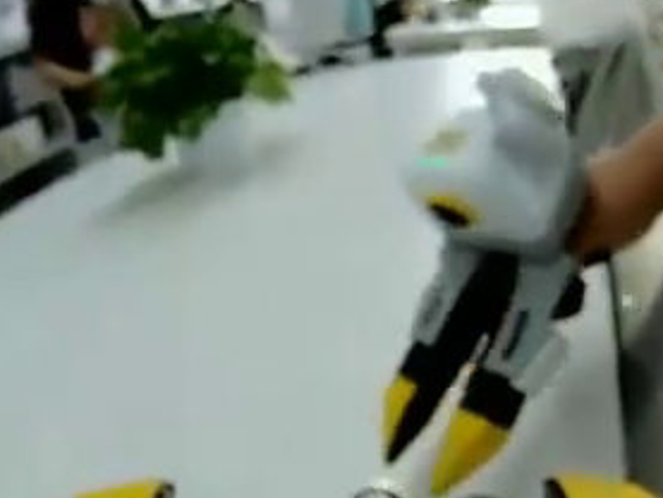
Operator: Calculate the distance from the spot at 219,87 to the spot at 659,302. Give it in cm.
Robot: 70.4 cm
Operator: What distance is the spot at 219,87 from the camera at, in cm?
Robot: 78.6 cm
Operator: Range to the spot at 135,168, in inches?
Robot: 43.3 in
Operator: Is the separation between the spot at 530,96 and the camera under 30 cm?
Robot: yep
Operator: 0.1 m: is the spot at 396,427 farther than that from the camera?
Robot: yep
